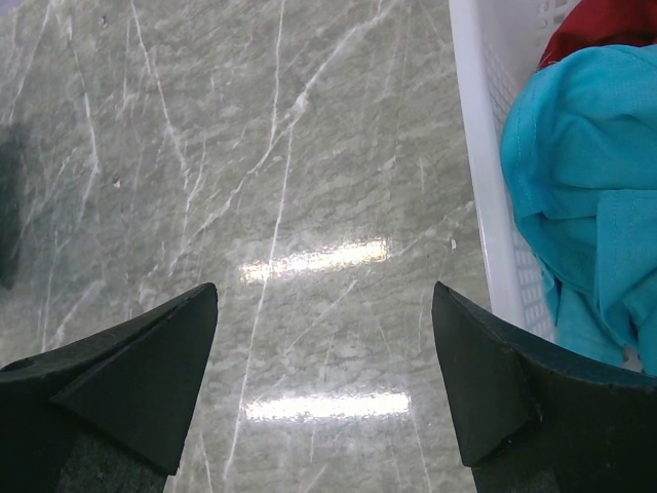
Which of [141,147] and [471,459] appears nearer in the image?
[471,459]

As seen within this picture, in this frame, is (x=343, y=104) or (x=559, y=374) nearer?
(x=559, y=374)

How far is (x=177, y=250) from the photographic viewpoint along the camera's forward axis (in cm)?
40.7

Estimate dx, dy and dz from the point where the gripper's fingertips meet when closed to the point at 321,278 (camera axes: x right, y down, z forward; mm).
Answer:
(-7, 11, 198)

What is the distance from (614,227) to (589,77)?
7.9 centimetres

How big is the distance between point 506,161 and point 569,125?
0.041 metres

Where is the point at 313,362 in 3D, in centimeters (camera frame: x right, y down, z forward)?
(-2.0, 10.0, 34.5)

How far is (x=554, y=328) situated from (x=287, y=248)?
21.7cm

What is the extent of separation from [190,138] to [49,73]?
252 millimetres

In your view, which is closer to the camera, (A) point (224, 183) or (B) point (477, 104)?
(B) point (477, 104)

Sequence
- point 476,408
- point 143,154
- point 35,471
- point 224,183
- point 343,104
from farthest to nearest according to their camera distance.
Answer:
point 143,154, point 224,183, point 343,104, point 476,408, point 35,471

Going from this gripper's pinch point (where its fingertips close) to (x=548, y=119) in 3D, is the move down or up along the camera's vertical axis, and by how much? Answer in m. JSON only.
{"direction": "up", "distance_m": 0.085}

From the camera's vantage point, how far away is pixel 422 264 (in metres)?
0.316

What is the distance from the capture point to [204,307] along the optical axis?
0.136 m

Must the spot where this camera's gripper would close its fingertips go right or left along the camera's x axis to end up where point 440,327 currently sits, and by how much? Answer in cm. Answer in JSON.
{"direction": "right", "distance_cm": 4.0}

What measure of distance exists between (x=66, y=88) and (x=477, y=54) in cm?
49.9

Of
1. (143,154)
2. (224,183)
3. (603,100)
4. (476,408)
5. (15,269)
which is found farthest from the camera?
(15,269)

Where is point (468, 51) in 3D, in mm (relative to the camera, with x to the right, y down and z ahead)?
(69, -101, 211)

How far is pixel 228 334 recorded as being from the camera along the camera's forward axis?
37.8 cm

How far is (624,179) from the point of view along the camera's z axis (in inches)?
8.14

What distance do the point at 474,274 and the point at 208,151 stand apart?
276 millimetres

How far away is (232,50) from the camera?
398mm

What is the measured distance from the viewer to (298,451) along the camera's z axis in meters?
0.344

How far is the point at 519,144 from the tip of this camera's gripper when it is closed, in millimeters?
139

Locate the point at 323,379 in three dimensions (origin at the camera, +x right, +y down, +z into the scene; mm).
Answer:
(-11, 114, 340)

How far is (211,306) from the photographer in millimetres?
145

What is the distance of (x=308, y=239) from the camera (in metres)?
0.354
